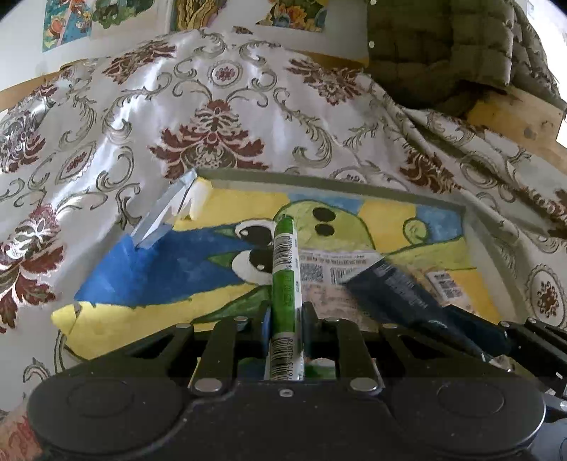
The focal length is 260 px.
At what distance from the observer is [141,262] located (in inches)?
7.81

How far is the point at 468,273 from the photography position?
0.760 ft

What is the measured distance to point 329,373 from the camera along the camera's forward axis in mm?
147

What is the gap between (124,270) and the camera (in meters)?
0.179

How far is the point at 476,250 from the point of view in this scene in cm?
24.6

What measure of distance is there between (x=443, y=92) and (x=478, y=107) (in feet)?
0.297

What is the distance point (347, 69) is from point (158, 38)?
0.530 metres

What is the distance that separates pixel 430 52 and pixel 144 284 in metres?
0.711

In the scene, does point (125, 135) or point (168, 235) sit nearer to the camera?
point (168, 235)

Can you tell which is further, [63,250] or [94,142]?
[94,142]

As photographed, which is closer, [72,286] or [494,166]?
[72,286]

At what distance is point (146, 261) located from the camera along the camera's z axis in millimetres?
203

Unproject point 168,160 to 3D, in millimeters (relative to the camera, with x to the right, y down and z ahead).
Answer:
(-155, -110, 312)

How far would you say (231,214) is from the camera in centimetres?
27.5

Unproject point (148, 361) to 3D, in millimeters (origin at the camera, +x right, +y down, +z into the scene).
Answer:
(-40, 34, 64)

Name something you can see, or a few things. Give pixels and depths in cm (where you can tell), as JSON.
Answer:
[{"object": "slim green snack stick", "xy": [285, 270], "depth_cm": 16.3}, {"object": "clear tray", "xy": [330, 183]}, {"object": "floral cloth", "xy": [213, 106], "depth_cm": 36.0}]

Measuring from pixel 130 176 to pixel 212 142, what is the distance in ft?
0.405

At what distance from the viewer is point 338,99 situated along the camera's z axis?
419 millimetres
